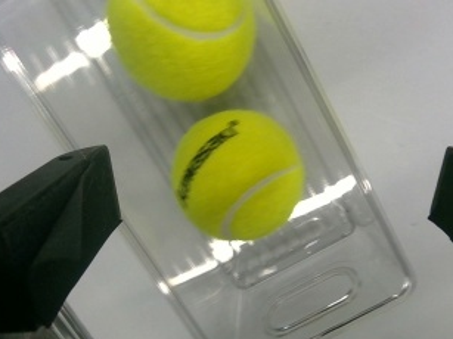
Looking at the tennis ball at pixel (238, 170), how wide is it?
A) 6.0 centimeters
B) 9.6 centimeters
-> A
Tell which is farther away: the tennis ball at pixel (238, 170) or the container.
A) the tennis ball
B) the container
-> B
